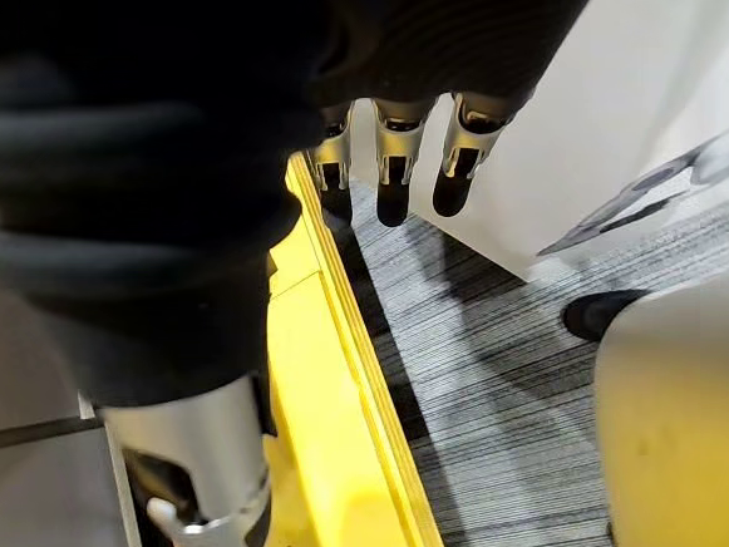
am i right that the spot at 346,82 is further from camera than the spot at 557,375 No
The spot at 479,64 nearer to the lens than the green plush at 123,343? Green plush not visible
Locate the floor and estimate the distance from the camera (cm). 492,383, 57.2cm
